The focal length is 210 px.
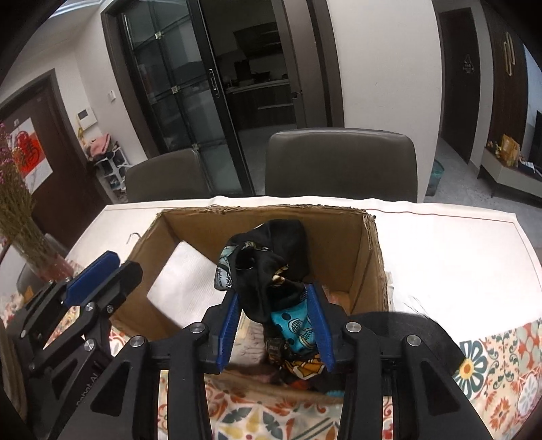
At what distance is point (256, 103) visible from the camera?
2.75m

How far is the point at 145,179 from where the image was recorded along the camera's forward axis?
1.966 feet

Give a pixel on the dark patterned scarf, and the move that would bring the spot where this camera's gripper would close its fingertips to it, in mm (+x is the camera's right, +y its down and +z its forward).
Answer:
(267, 267), offset (-6, -15, 4)

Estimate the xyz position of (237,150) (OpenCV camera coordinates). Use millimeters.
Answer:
(-268, -603, 1429)

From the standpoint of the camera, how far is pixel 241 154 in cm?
146.4

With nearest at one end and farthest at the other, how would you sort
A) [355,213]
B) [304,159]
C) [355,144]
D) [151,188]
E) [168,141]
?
[355,213], [355,144], [304,159], [151,188], [168,141]

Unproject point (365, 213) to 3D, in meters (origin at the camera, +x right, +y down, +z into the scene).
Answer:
(0.079, -0.017, 0.168)

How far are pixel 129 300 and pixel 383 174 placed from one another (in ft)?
1.71

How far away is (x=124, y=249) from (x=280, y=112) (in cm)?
302.6

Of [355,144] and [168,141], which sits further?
[168,141]

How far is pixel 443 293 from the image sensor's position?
230 millimetres

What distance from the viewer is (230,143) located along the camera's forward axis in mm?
1388

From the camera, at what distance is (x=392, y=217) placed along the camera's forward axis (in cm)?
35.8

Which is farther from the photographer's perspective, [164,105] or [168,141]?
[168,141]

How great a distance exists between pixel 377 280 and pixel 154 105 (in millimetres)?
1861

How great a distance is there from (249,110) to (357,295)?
3.35 meters

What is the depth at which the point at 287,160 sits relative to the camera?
0.49 metres

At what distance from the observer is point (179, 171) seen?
0.56 m
